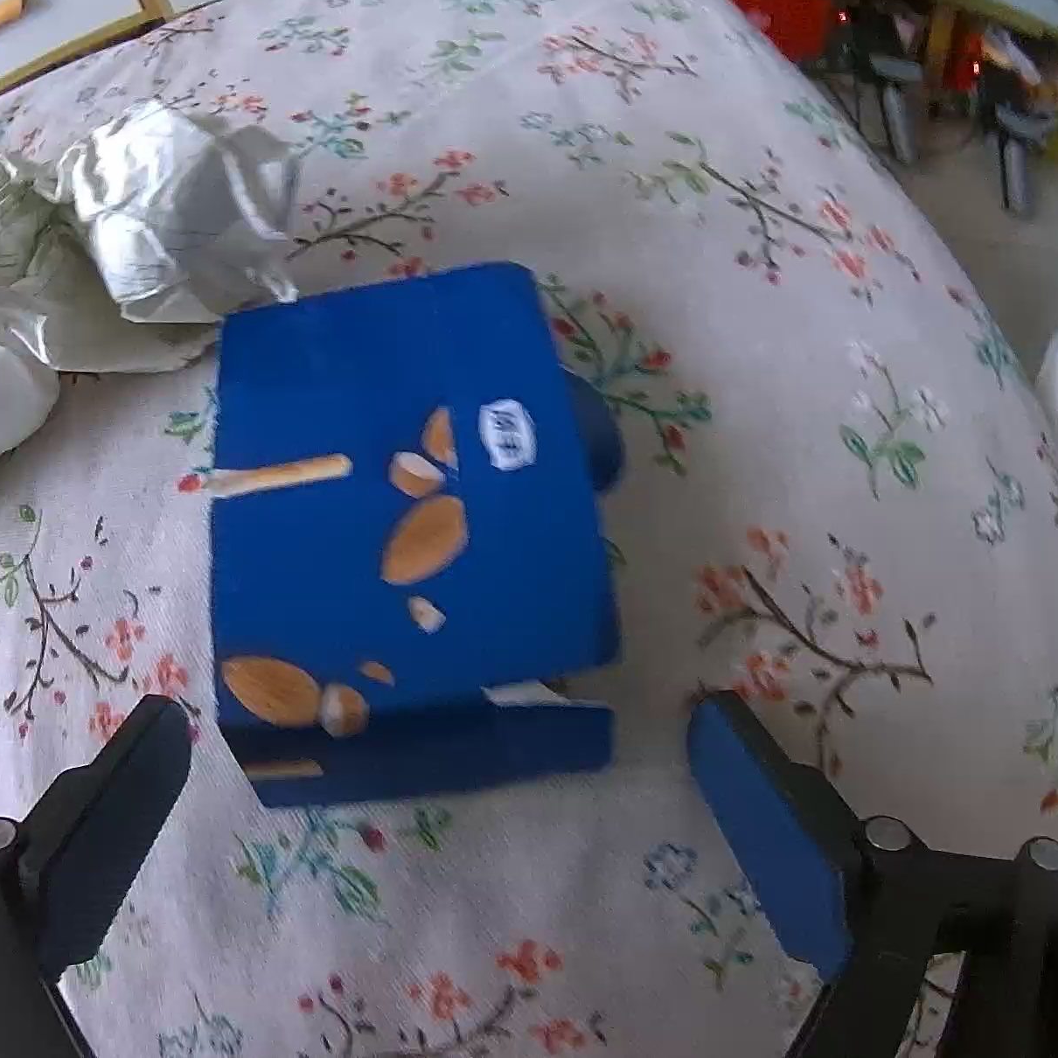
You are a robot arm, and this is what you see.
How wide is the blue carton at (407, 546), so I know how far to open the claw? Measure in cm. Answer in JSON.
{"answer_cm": 6.7}
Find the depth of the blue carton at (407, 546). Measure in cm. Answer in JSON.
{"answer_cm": 10.2}
